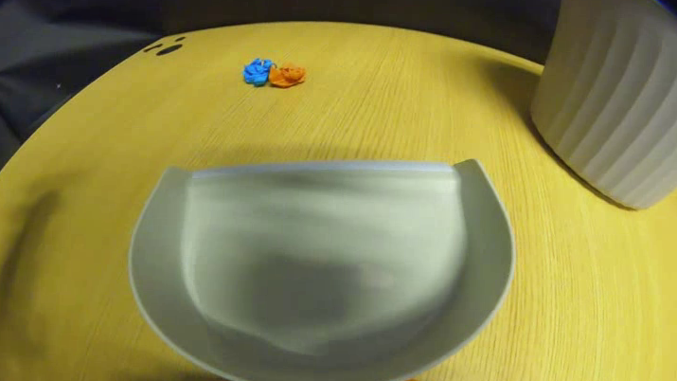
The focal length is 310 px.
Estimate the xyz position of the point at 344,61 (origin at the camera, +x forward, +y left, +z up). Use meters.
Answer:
(0.340, -0.008, 0.181)

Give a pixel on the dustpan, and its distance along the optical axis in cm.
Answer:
(319, 261), 16.1 cm

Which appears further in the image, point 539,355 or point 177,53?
point 177,53

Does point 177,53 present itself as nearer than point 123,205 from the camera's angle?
No

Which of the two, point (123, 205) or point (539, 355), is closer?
point (539, 355)

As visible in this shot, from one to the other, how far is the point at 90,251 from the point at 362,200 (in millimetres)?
205

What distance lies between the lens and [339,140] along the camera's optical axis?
0.766ft

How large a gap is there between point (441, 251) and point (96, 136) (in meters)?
0.379

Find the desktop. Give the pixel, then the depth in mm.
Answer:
(575, 299), 143 mm

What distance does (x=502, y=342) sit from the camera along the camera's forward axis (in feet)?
0.420

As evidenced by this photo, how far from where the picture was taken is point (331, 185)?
0.182m

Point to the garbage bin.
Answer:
(622, 118)

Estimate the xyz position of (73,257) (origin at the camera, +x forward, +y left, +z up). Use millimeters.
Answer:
(165, 208, -45)

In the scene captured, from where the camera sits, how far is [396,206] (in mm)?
176

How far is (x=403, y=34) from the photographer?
431 mm

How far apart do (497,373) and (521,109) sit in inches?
11.89

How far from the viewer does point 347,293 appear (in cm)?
15.0

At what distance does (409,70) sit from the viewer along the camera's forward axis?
0.327 meters

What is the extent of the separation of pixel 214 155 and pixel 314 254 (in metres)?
0.129

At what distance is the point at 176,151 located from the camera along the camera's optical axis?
0.234 m
